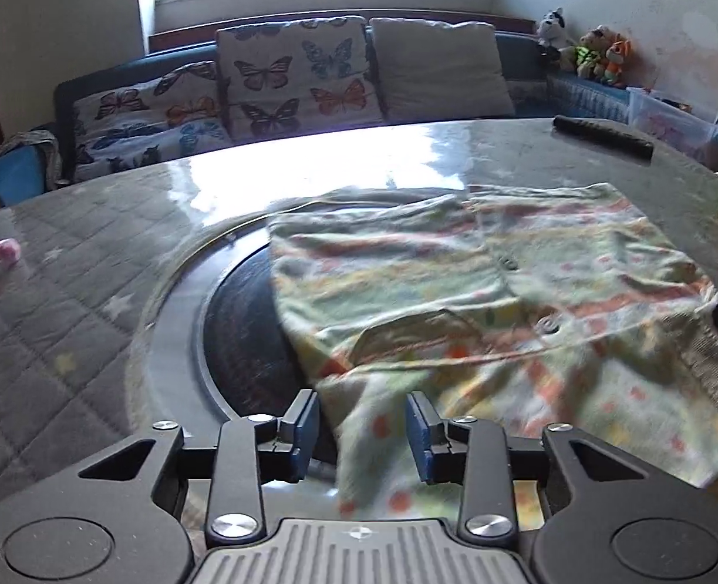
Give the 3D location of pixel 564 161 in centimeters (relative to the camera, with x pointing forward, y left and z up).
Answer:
(47.2, -24.9, 15.8)

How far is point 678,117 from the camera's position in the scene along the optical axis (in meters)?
1.167

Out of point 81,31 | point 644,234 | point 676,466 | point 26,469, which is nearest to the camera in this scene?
point 676,466

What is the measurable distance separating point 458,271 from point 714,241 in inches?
11.73

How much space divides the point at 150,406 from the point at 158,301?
9.3 centimetres

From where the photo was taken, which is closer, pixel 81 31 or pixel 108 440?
pixel 108 440

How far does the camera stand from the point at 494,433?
0.097 meters

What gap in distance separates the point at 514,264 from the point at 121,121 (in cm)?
161.2

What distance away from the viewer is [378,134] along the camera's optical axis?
1.750 ft

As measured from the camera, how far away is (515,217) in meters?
0.349

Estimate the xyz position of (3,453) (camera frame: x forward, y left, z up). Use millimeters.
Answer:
(171, 200, -90)

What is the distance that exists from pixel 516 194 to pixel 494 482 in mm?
356

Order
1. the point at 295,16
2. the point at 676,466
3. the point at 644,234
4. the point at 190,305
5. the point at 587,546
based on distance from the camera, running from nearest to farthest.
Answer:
the point at 587,546 → the point at 676,466 → the point at 190,305 → the point at 644,234 → the point at 295,16

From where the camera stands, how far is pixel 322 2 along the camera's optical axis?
2.095m

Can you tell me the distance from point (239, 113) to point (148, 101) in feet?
1.210

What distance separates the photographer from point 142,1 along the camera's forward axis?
1.433m

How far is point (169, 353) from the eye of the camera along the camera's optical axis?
24.4 centimetres

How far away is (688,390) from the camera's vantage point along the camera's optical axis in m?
0.186

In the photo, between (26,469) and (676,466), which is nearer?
(676,466)

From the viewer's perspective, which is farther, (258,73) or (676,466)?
(258,73)

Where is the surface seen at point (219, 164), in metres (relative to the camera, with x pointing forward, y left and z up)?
(0.471, 0.161, 0.147)

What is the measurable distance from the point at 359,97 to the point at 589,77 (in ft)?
3.701

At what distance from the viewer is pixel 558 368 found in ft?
0.639
